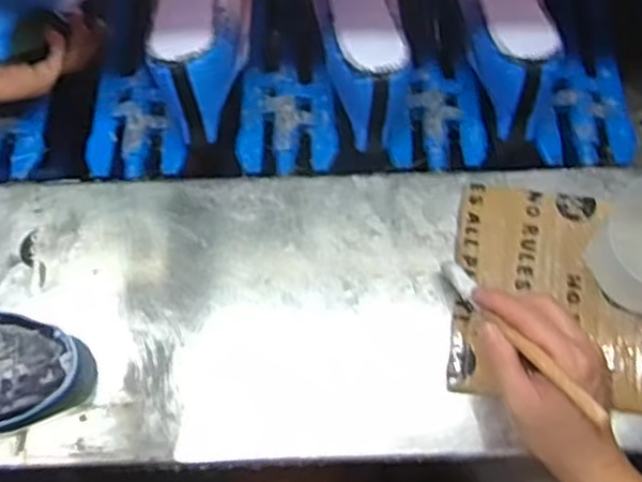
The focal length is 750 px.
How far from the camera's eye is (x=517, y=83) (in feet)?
2.081

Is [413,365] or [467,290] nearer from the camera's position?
[467,290]

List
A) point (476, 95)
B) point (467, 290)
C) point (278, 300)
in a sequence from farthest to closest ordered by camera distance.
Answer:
point (476, 95) → point (278, 300) → point (467, 290)

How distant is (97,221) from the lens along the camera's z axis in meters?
0.650

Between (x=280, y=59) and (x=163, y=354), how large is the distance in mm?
322

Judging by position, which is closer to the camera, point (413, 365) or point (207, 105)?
point (207, 105)

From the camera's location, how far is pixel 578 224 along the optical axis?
62.6 cm

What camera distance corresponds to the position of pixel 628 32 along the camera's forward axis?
80.0cm

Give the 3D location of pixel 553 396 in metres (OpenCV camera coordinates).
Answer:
(0.158, 0.105, 0.505)

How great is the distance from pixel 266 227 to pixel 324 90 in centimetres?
17.4

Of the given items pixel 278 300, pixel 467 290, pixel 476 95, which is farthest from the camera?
pixel 476 95

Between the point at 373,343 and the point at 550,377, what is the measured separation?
266 mm

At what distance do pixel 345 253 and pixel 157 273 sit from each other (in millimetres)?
157

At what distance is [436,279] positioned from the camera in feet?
2.014

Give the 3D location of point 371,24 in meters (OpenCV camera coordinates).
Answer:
(0.046, -0.195, 0.667)

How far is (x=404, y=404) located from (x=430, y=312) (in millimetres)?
93

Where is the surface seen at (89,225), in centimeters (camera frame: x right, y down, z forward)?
(-19.7, -1.4, 64.9)

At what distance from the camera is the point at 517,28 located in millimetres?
643

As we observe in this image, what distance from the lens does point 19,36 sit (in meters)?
0.646

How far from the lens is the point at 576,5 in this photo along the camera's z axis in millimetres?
797

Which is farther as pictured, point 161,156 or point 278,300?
point 161,156

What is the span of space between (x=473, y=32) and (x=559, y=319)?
11.19 inches

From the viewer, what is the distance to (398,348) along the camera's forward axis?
73.9 cm
